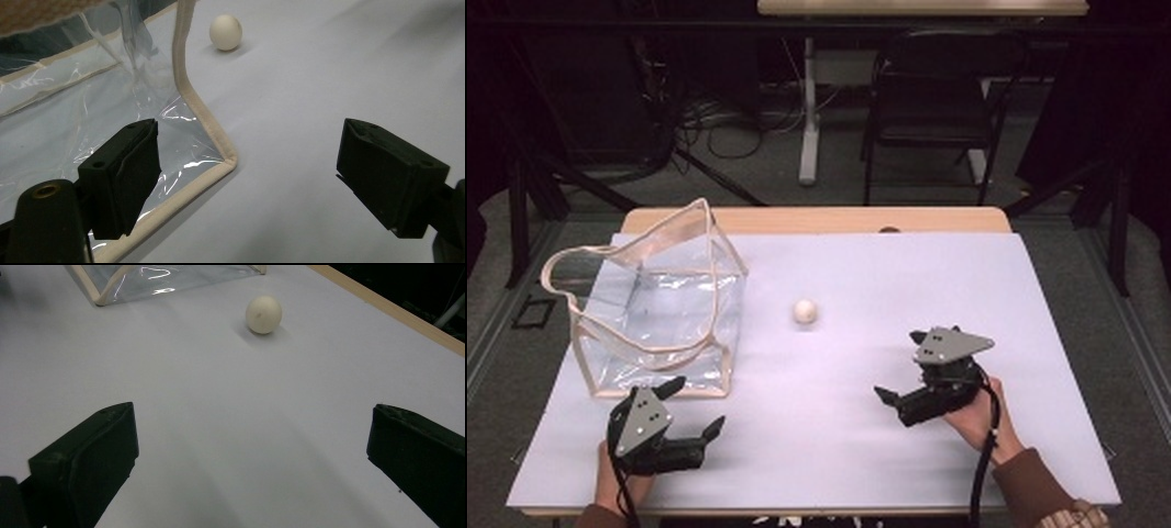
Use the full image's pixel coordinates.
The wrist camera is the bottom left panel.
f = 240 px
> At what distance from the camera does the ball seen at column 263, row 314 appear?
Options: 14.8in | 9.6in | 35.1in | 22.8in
9.6in
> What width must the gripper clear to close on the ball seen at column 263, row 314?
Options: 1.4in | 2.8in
1.4in
